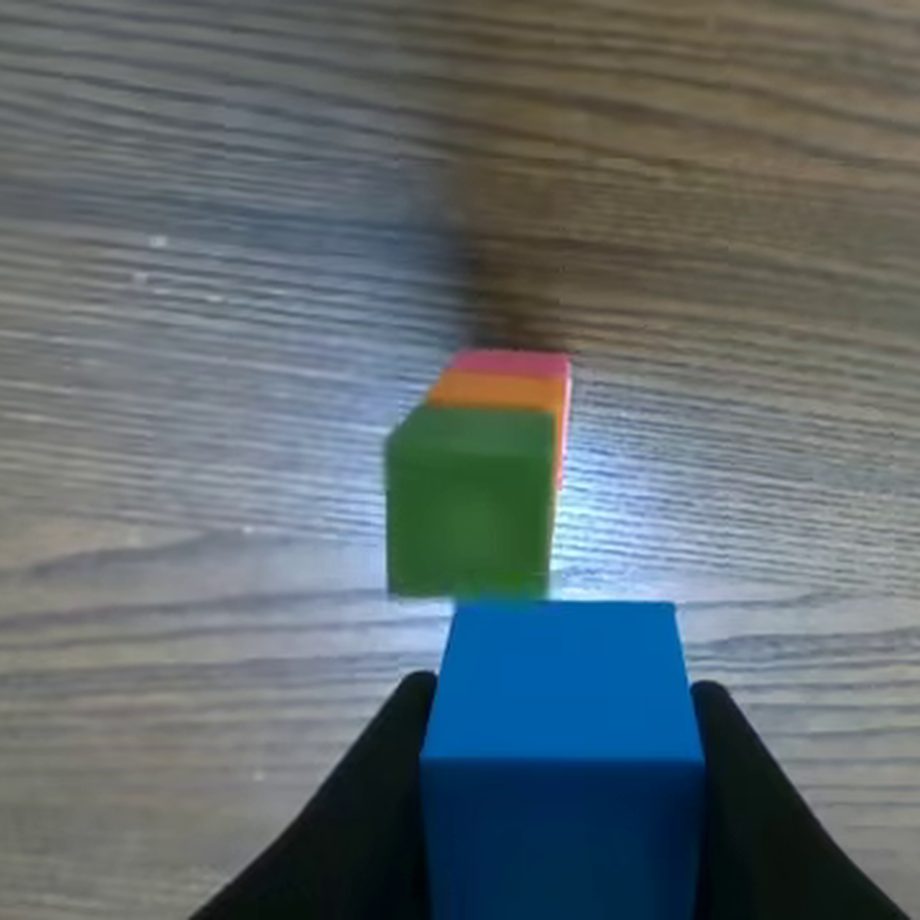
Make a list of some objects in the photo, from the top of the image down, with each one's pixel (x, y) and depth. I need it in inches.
- pink block: [476, 361], 7.5 in
- orange block: [466, 389], 6.2 in
- green block: [468, 491], 5.2 in

